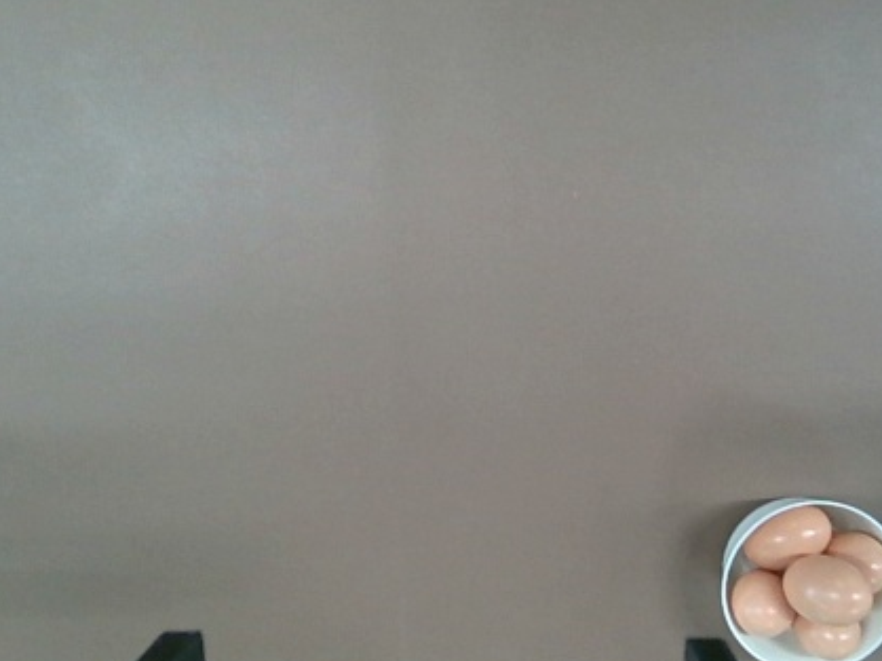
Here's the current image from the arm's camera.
> Would the bowl @ (779, 651) be left of centre in a horizontally flipped copy of this image?
yes
> Would turning the camera left swing it away from or toward the orange-brown egg @ (760, 607)?
away from
> Which side edge, right or left, would the orange-brown egg @ (760, 607) leave the frame through if it took the shortest horizontal path out?
right
